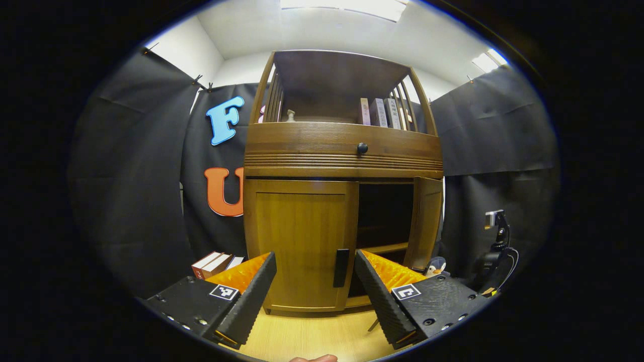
point [396, 118] depth value (millimeters)	585
estimated depth of point [353, 166] (millimeters)	343
the dark knob at [362, 148] depth (millimeters)	337
distance camera to the wooden shoe cabinet at [341, 156] (millimeters)	342
viewer distance to the black handle at [341, 267] (millimeters)	346
direct distance the dark knob at [362, 148]–the wooden shoe cabinet at [341, 156] (millimeters)	50
spatial distance point [207, 261] to point [192, 137] (millimeters)	737
